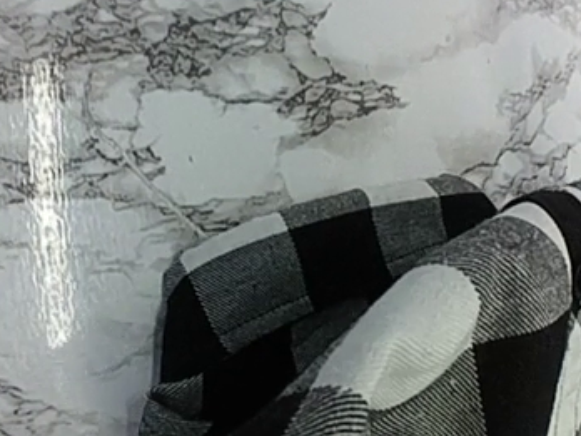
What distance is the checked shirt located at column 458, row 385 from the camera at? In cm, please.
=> Roughly 11.2 centimetres from the viewpoint.
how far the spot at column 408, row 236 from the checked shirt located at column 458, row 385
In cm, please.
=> The distance is about 11.0 centimetres.
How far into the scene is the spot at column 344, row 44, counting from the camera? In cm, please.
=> Approximately 24.1 centimetres.
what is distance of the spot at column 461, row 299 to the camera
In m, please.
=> Around 0.115 metres.
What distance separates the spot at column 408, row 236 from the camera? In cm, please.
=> It's roughly 21.8 centimetres from the lens.
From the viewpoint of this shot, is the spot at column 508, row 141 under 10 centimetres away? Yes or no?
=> No.
